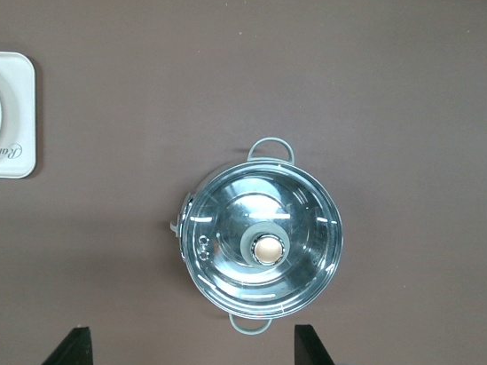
> The pot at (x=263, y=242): still ahead of the fingertips after they advance 50 centimetres in the direction they face? Yes or no?
No.
> Based on this wrist cam shot, is the pot left of where the TCP is now? Yes or no?
No.
